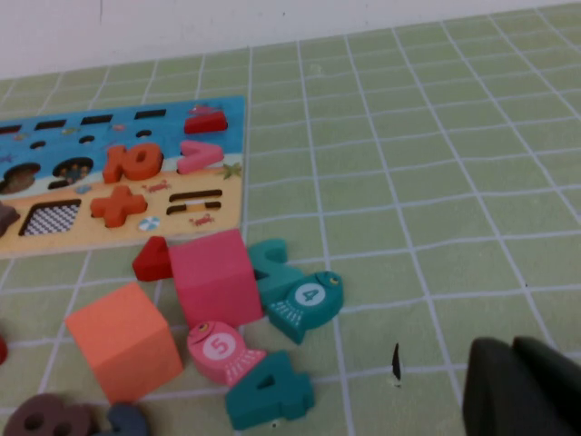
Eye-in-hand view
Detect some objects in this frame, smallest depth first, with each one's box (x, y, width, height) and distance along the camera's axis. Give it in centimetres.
1. orange cube: [65, 282, 118, 121]; 23.0 cm
2. pink fish toy: [187, 322, 79, 65]; 24.9 cm
3. pink number seven: [211, 338, 17, 16]; 25.0 cm
4. red cube: [170, 229, 92, 99]; 25.5 cm
5. teal fish toy: [267, 271, 76, 73]; 26.7 cm
6. orange plus sign: [90, 185, 57, 43]; 33.9 cm
7. wooden puzzle board: [0, 4, 581, 432]; 35.8 cm
8. wooden puzzle board: [0, 96, 245, 161]; 39.9 cm

